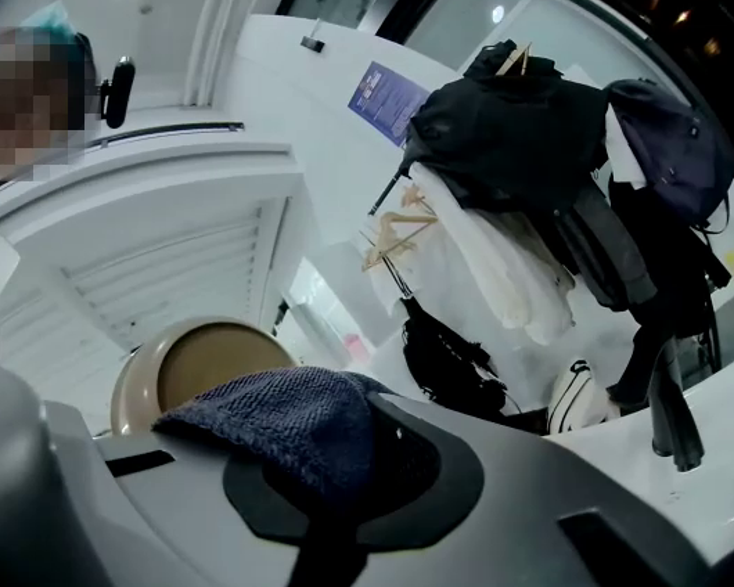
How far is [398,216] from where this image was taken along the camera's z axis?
2.916 feet

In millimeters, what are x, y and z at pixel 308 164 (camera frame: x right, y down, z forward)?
(-429, -957, 1359)

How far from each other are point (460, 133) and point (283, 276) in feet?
7.023

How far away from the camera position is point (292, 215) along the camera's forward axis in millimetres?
1704

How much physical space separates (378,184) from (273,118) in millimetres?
1315

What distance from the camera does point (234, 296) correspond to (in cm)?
274.3

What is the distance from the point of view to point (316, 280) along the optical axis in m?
1.157

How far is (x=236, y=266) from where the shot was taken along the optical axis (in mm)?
2220

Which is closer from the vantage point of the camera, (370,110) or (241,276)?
(370,110)

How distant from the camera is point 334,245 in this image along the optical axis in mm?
1280

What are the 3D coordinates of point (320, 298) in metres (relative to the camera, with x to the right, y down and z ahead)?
(-0.271, 0.029, 1.202)

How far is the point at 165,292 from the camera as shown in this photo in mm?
1663

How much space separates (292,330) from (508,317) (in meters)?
1.314

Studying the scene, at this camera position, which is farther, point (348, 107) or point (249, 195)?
point (249, 195)

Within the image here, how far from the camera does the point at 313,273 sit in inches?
45.35

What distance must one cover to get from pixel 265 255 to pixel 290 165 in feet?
3.609

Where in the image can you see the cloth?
[279, 420]
